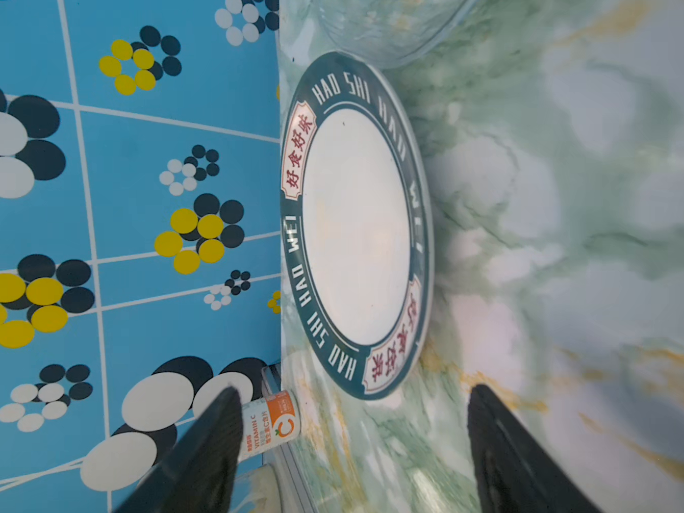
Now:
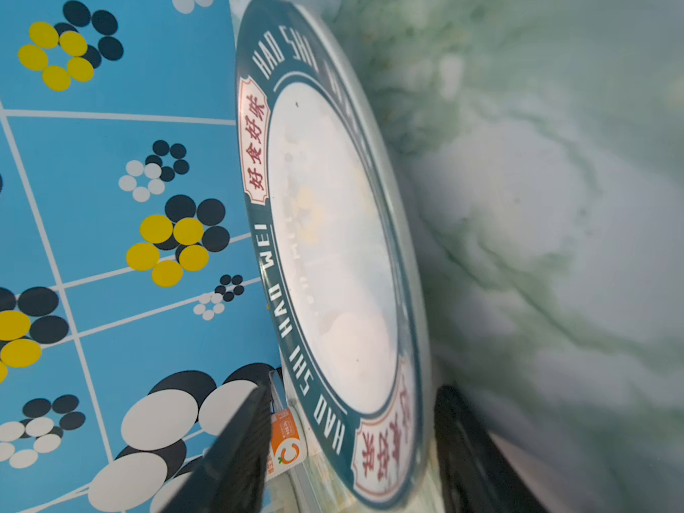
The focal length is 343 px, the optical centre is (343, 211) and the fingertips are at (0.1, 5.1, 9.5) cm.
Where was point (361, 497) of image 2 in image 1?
[369, 395]
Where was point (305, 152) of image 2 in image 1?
[341, 159]
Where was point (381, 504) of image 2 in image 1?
[387, 387]
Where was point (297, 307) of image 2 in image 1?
[316, 282]
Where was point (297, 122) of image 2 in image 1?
[340, 136]
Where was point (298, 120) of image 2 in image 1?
[341, 135]
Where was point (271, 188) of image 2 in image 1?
[305, 187]
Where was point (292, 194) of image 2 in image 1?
[326, 189]
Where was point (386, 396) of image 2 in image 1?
[396, 318]
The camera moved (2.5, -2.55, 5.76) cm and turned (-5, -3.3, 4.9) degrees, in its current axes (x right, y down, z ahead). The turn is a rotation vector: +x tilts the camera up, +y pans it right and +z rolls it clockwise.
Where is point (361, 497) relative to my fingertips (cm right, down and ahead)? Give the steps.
Match in image 1: (369, 395)
Lens distortion: small
With the camera's turn undone = (369, 395) rotated by (5, 3.3, -4.9) degrees = (401, 356)
Parallax in y = 356 - 497 = -141 px
Pixels from centre = 356 - 211 = 145 px
Depth = (focal length * move down - pixels from centre * move ahead) / parallax = (343 * (-2.55) - 145 * 5.76) / (-141) = (-874.65 - 835.2) / (-141) = -1709.85 / (-141) = 12.1 cm
Right of the camera ~ 0.6 cm
Down from the camera ~ 9.5 cm
From the fingertips = (right, down, depth) - fingertips = (0.6, 9.5, 12.1) - (0.1, 5.1, 9.5) = (0.5, 4.4, 2.6) cm
Between the fingers? no
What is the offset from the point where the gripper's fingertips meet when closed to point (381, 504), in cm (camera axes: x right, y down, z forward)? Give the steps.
Match in image 1: (387, 387)
Lens distortion: small
With the camera's turn undone = (387, 387) rotated by (5, 3.3, -4.9) degrees = (418, 347)
Parallax in y = 347 - 504 = -157 px
Pixels from centre = 347 - 211 = 136 px
Depth = (focal length * move down - pixels from centre * move ahead) / parallax = (343 * (-2.55) - 136 * 5.76) / (-157) = (-874.65 - 783.36) / (-157) = -1658.01 / (-157) = 10.6 cm
Right of the camera ~ 1.2 cm
Down from the camera ~ 8.5 cm
From the fingertips = (right, down, depth) - fingertips = (1.2, 8.5, 10.6) - (0.1, 5.1, 9.5) = (1.1, 3.4, 1.1) cm
Between the fingers? no
